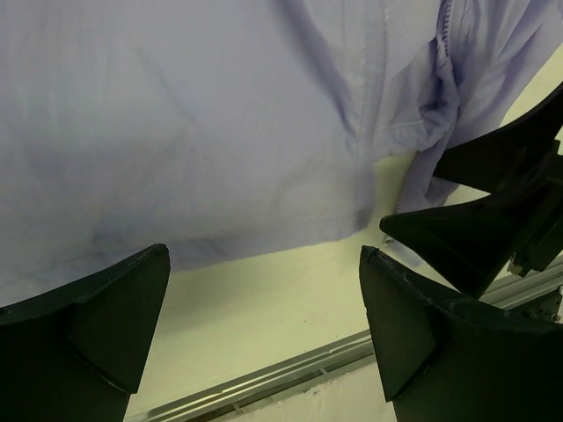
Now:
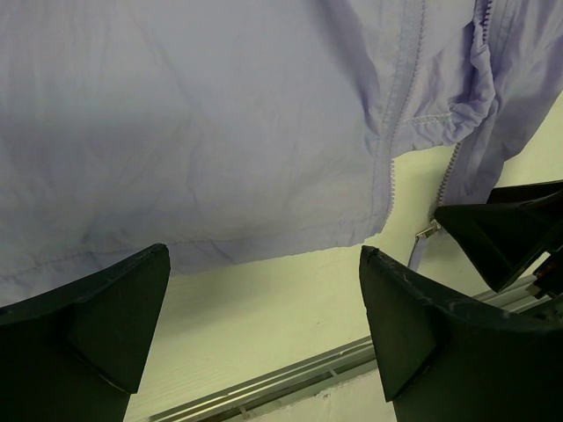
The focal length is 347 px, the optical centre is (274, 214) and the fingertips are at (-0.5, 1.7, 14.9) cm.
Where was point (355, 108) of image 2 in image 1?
[332, 115]
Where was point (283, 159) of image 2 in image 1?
[270, 162]
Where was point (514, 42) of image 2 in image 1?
[469, 56]
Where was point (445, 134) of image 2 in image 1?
[419, 140]
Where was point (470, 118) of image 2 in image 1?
[439, 124]
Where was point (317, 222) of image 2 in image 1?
[305, 219]
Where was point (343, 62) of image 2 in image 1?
[318, 76]
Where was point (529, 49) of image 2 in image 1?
[483, 62]
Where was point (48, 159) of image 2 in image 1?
[62, 170]
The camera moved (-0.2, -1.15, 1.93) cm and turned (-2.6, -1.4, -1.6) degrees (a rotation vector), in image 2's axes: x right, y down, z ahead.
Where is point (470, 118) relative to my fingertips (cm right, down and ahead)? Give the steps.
Same point in image 1: (439, 124)
Lens distortion: small
With the camera's turn undone = (439, 124) rotated by (2.6, 1.4, 1.6) degrees = (454, 111)
Disparity in x = 454 - 470 = -16 px
Pixels from centre = 454 - 274 = 180 px
Depth = (focal length * move right - pixels from centre * move ahead) / disparity = (347 * (-0.2) - 180 * 1.93) / (-16) = (-69.4 - 347.4) / (-16) = -416.8 / (-16) = 26.1 cm
Right of the camera ~ 14.9 cm
Down from the camera ~ -7.3 cm
From the fingertips = (right, down, depth) - fingertips = (14.9, -7.3, 26.1) - (-0.5, 1.7, 14.9) = (15.4, -9.0, 11.2) cm
Between the fingers? no
